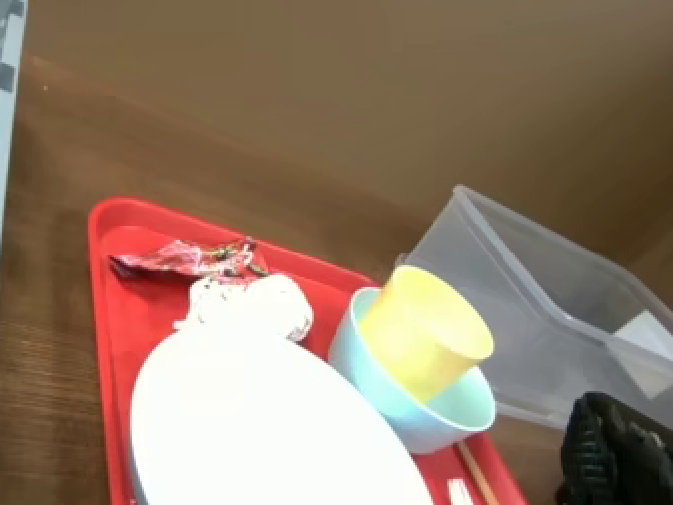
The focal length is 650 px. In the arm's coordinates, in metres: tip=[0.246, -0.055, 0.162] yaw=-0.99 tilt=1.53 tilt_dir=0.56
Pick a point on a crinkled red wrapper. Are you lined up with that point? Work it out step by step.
Crinkled red wrapper: at (196, 260)
Spot straight below the gripper: below the image
Error right in the image ~ 0.062 m
Error up in the image ~ 0.299 m
Image right, in the arm's axes = (cos(yaw), sin(yaw)) = (cos(-0.99), sin(-0.99)) = (0.549, -0.836)
Image up, in the arm's axes = (-sin(yaw), cos(yaw)) = (0.836, 0.549)
Move = error right * image right + error up * image up = 0.062 * (0.549, -0.836) + 0.299 * (0.836, 0.549) = (0.284, 0.112) m
New position = tip + move = (0.246, -0.055) + (0.284, 0.112) = (0.530, 0.057) m
Distance to move = sqrt(0.284**2 + 0.112**2) = 0.305 m
Lined up (within 0.02 m)? 0.305 >= 0.02, so no
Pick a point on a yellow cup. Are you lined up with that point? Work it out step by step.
Yellow cup: at (428, 336)
Spot straight below the gripper: below the image
Error right in the image ~ 0.181 m
Error up in the image ~ 0.223 m
Image right, in the arm's axes = (cos(yaw), sin(yaw)) = (cos(-0.99), sin(-0.99)) = (0.549, -0.836)
Image up, in the arm's axes = (-sin(yaw), cos(yaw)) = (0.836, 0.549)
Move = error right * image right + error up * image up = 0.181 * (0.549, -0.836) + 0.223 * (0.836, 0.549) = (0.286, -0.029) m
New position = tip + move = (0.246, -0.055) + (0.286, -0.029) = (0.532, -0.084) m
Distance to move = sqrt(0.286**2 + (-0.029)**2) = 0.287 m
Lined up (within 0.02 m)? 0.287 >= 0.02, so no
